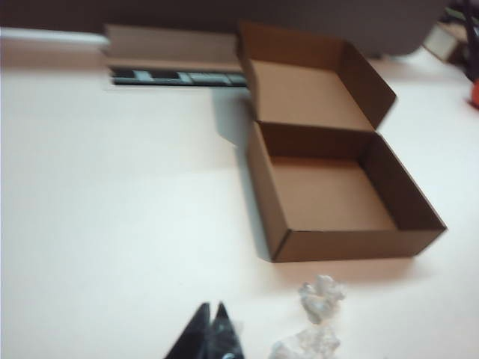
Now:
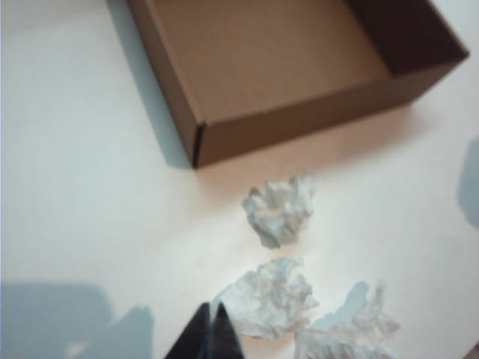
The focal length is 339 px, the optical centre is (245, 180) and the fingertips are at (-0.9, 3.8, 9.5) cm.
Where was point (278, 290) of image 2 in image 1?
[318, 341]
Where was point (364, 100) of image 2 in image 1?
[380, 242]
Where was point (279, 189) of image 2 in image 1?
[325, 278]
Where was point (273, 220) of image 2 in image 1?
[318, 302]
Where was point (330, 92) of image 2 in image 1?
[360, 230]
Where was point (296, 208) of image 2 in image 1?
[335, 290]
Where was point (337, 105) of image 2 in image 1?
[364, 240]
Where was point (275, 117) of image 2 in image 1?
[328, 237]
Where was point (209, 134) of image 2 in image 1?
[292, 235]
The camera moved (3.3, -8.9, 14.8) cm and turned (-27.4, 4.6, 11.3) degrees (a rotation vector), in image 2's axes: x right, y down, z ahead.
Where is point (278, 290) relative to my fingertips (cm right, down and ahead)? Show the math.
Same point in image 1: (318, 341)
Lens distortion: small
Corrected for the turn = (318, 341) rotated by (27.4, -4.6, -11.3) degrees = (296, 155)
Disparity in y = 155 − 290 = -135 px
Pixels from centre = 155 − 180 = -25 px
Depth = (focal length × move down − pixels from centre × move ahead) / disparity = (339 × (-8.9) − (-25) × 14.8) / (-135) = (-3017.1 − (-370)) / (-135) = -2647.1 / (-135) = 19.6 cm
Right of the camera = (x − centre x) × depth / focal length = (278 − 245) × 19.6 / 339 = 1.9 cm
Down from the camera = (y − centre y) × depth / focal length = (290 − 180) × 19.6 / 339 = 6.4 cm
From the fingertips = (right, down, depth) − fingertips = (1.9, 6.4, 19.6) − (-0.9, 3.8, 9.5) = (2.8, 2.6, 10.1) cm
Would the fingertips close on that exact spot? no
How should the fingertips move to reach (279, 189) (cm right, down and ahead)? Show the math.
Same point in image 1: (325, 278)
Lens distortion: small
Corrected for the turn = (325, 278) rotated by (27.4, -4.6, -11.3) degrees = (297, 99)
Disparity in y = 99 − 189 = -90 px
Pixels from centre = 99 − 180 = -81 px
Depth = (focal length × move down − pixels from centre × move ahead) / disparity = (339 × (-8.9) − (-81) × 14.8) / (-90) = (-3017.1 − (-1198.8)) / (-90) = -1818.3 / (-90) = 20.2 cm
Right of the camera = (x − centre x) × depth / focal length = (279 − 245) × 20.2 / 339 = 2.0 cm
Down from the camera = (y − centre y) × depth / focal length = (189 − 180) × 20.2 / 339 = 0.5 cm
From the fingertips = (right, down, depth) − fingertips = (2.0, 0.5, 20.2) − (-0.9, 3.8, 9.5) = (2.9, -3.3, 10.7) cm
Would the fingertips close on that exact spot? no
